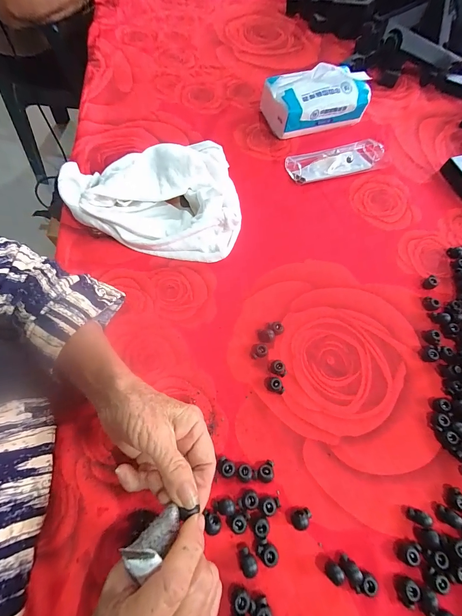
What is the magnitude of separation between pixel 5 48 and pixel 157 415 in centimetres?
95.9

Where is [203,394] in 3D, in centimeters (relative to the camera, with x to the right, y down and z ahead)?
(-3.0, 9.4, 30.4)

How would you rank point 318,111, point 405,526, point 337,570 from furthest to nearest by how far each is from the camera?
point 318,111 → point 405,526 → point 337,570

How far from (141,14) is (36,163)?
62.0 centimetres

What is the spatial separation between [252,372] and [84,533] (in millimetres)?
205

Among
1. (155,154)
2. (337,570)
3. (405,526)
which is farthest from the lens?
(155,154)

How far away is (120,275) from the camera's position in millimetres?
351

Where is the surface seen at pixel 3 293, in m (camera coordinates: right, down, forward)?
(-0.212, -0.013, 0.262)

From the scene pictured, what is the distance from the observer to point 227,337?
330 mm

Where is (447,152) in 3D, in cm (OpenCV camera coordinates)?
(37.0, -26.6, 48.0)

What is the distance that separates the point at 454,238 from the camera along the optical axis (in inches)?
15.86

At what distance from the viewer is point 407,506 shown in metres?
0.266

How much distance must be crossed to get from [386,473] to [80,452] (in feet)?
0.980

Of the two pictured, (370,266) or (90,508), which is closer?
(90,508)

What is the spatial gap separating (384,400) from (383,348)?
0.200 ft

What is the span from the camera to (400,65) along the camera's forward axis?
0.536 m

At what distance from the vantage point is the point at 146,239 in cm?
34.9

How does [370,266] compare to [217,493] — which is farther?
[370,266]

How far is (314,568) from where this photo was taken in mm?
245

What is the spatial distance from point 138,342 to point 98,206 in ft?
0.594

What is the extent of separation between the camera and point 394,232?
0.403 meters

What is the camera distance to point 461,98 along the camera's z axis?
0.532 meters

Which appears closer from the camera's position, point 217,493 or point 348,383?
point 217,493
